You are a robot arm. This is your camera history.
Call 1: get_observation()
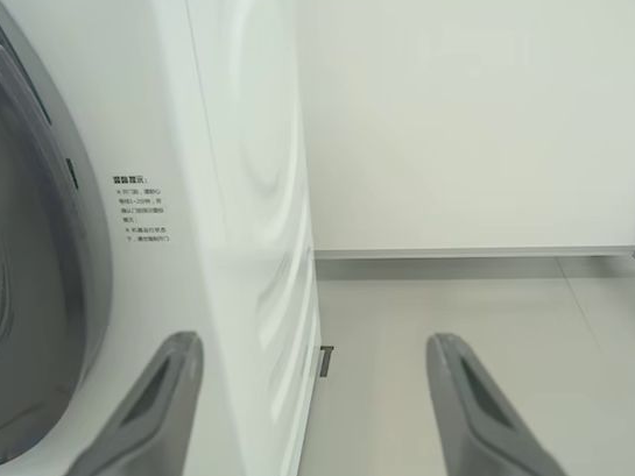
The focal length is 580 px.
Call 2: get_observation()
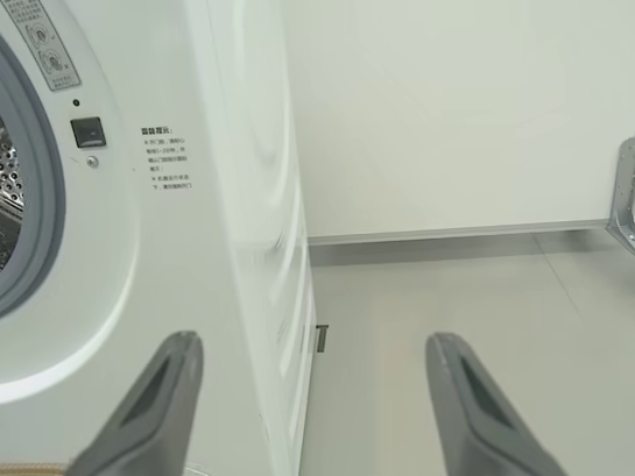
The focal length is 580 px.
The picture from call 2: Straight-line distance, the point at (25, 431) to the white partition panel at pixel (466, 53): 35 inches.
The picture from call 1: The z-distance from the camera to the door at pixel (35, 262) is 14 inches.
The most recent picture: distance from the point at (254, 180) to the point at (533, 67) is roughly 28 inches
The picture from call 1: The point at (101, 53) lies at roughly 13 inches from the camera.
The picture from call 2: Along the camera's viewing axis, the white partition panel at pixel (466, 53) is 41 inches out.
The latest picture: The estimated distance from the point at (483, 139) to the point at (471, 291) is 11 inches.
